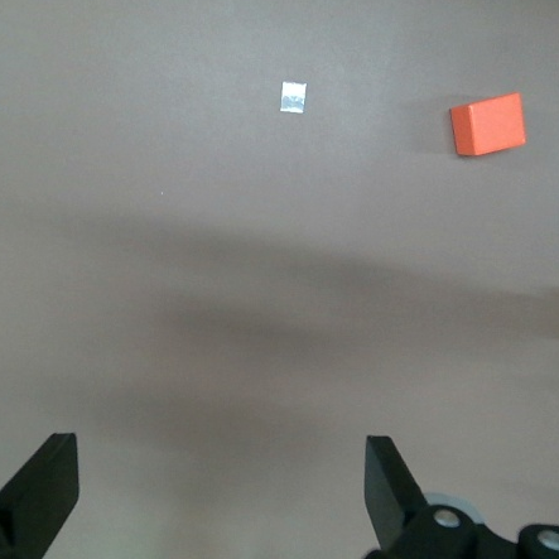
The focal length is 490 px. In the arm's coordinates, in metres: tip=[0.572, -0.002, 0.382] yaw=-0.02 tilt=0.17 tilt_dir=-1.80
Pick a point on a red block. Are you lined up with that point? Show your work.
Red block: at (490, 124)
Spot straight below the gripper: (256, 230)
Gap right in the picture ≈ 0.225 m
Gap up in the picture ≈ 0.108 m
Picture right, in the arm's axes = (cos(yaw), sin(yaw)) = (cos(-0.02), sin(-0.02)) = (1.000, -0.020)
Picture up, in the arm's axes = (-sin(yaw), cos(yaw)) = (0.020, 1.000)
Move = gap right * picture right + gap up * picture up = 0.225 * (1.000, -0.020) + 0.108 * (0.020, 1.000) = (0.227, 0.103) m
Goal = tip + move = (0.572, -0.002) + (0.227, 0.103) = (0.799, 0.101) m
Distance to move = sqrt(0.227^2 + 0.103^2) = 0.249 m
Lined up (within 0.02 m)? 0.249 >= 0.02, so no
